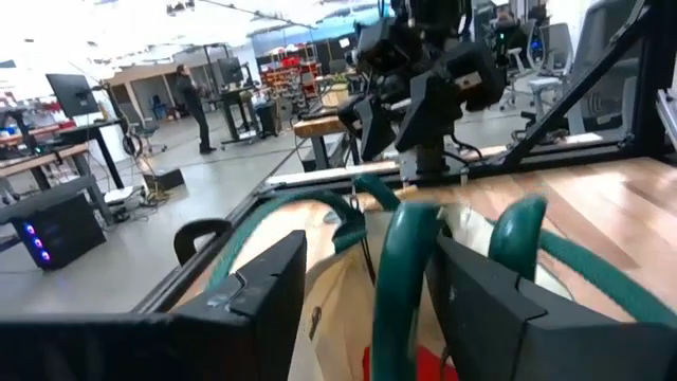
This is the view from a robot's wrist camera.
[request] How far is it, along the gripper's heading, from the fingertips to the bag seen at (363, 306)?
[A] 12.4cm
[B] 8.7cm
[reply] [A] 12.4cm
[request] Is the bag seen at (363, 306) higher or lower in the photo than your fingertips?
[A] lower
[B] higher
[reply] [A] lower
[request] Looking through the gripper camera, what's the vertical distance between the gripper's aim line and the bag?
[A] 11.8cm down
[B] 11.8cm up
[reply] [A] 11.8cm down
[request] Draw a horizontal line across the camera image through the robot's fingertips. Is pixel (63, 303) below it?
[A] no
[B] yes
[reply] [B] yes
